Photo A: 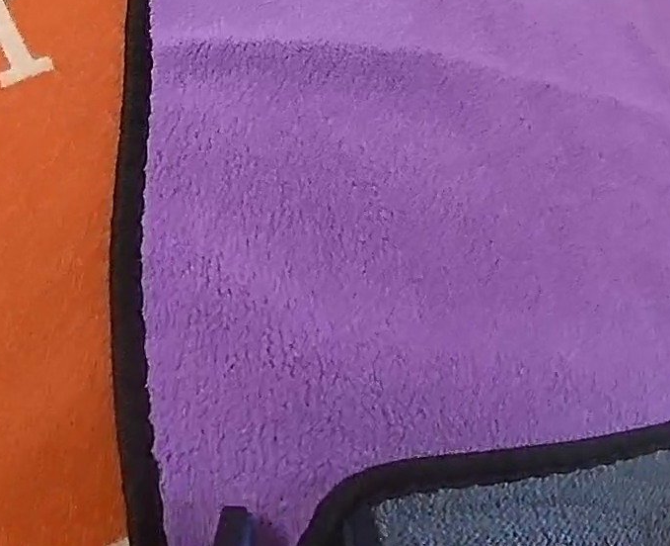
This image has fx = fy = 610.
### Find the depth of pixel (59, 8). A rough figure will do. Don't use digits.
seventeen centimetres

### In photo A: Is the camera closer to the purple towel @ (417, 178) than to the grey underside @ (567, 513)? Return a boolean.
false

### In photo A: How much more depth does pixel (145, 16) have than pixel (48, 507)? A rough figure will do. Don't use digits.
five centimetres

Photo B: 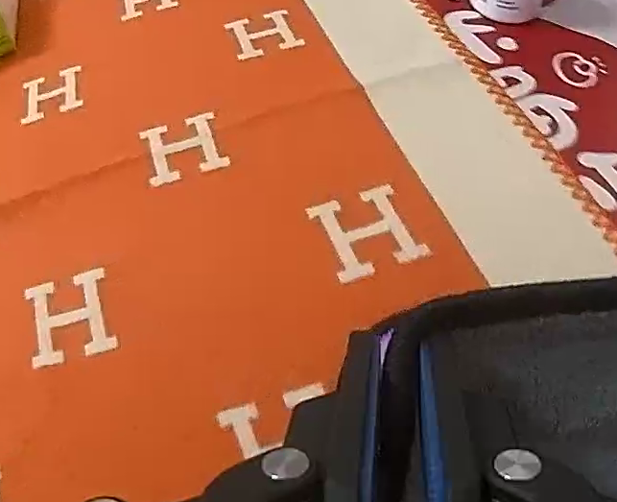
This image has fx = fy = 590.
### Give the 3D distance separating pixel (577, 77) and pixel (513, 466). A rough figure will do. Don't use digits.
thirty-three centimetres

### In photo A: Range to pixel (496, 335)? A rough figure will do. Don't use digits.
sixteen centimetres

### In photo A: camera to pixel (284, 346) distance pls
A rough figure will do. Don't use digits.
fourteen centimetres

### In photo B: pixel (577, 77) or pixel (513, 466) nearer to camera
pixel (513, 466)

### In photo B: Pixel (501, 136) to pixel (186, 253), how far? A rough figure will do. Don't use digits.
eighteen centimetres

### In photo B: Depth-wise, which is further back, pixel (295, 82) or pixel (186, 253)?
pixel (295, 82)

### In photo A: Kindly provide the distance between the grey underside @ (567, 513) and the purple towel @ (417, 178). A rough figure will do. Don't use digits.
ten centimetres

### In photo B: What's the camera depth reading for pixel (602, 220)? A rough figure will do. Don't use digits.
twenty-seven centimetres

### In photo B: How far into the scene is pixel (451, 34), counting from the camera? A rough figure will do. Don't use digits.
thirty-six centimetres

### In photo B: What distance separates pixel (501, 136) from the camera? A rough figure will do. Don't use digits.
thirty centimetres

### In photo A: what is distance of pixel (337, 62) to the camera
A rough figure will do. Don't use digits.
eighteen centimetres

